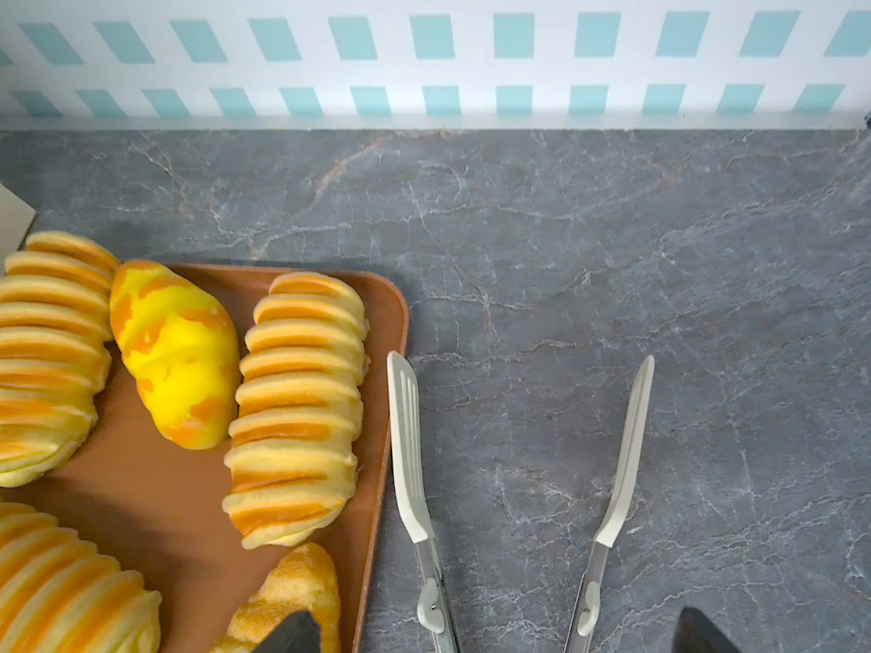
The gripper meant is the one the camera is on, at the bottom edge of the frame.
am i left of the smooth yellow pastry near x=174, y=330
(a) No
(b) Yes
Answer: a
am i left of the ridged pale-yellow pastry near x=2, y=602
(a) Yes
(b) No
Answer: b
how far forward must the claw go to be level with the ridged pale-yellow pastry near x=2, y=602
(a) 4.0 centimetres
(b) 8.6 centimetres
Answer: b
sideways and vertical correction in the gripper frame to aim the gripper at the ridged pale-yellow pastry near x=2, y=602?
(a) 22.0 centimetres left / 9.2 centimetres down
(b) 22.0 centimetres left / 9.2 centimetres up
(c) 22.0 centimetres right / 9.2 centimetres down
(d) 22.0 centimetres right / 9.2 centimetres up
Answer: a
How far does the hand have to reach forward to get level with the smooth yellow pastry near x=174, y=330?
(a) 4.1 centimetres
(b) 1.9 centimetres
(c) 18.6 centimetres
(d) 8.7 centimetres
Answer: c
